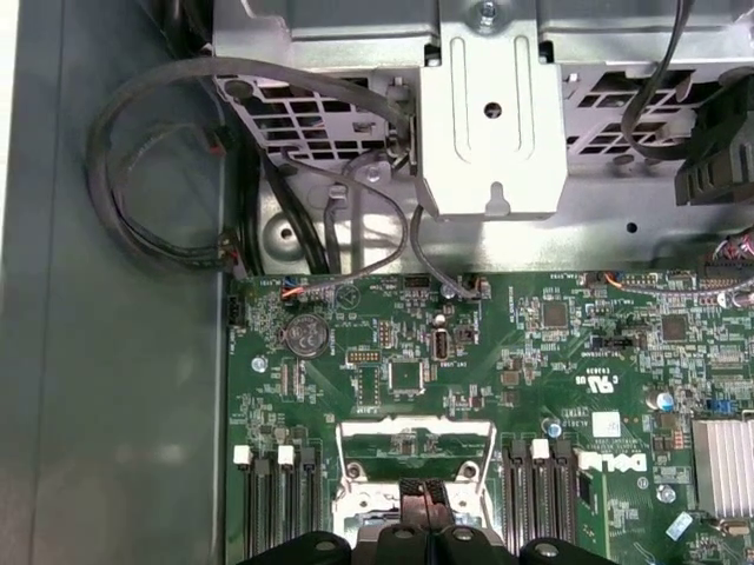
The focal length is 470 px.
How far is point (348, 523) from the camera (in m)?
0.219
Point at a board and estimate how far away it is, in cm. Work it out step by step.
Position in the image: (556, 352)
Opposite edges: (227, 419), (693, 419)
Size in pixels = 693 - 227 = 466 px
Real size ≈ 22.5 cm
Distance = focal length · real size / size in pixels = 470 · 22.5 / 466 = 22.7 cm
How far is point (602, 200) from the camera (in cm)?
24.7
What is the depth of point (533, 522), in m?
0.216
